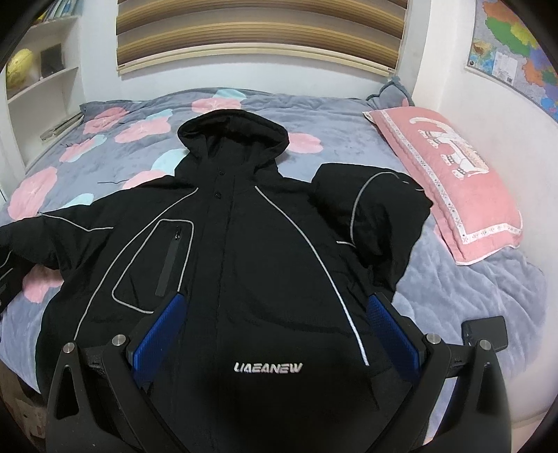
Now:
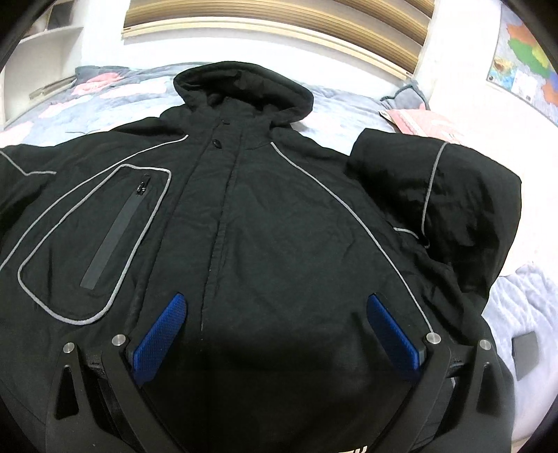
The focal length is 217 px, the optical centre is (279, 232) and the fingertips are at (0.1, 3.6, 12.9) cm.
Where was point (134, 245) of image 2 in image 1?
[181, 271]
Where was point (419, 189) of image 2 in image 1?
[347, 216]
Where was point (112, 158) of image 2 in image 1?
[149, 211]
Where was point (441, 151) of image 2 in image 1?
[364, 186]
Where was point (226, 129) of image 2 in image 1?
[223, 179]
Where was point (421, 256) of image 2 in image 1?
[349, 261]
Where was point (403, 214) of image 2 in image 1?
[342, 231]
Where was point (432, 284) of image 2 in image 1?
[354, 280]
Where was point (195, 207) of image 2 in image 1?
[210, 243]
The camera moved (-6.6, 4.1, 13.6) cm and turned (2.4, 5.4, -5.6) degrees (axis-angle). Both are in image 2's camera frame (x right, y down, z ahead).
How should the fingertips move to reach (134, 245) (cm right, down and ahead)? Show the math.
In image 1: (181, 271)
Lens distortion: too large to triangulate
Estimated depth ≈ 13.1 cm
Right of the camera ≈ -10.4 cm
Down from the camera ≈ 0.9 cm
From the fingertips = (right, down, depth) - fingertips = (-10.4, 0.9, 13.1) - (0.1, 3.6, 12.9) = (-10.5, -2.7, 0.2) cm
If I closed now, would that point be between the fingertips? no
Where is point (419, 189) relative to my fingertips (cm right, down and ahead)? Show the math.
In image 1: (347, 216)
Lens distortion: too large to triangulate
Estimated depth ≈ 17.8 cm
Right of the camera ≈ 13.8 cm
Down from the camera ≈ -4.2 cm
From the fingertips = (right, down, depth) - fingertips = (13.8, -4.2, 17.8) - (0.1, 3.6, 12.9) = (13.7, -7.8, 4.9) cm
If I closed now, would that point be between the fingertips? no
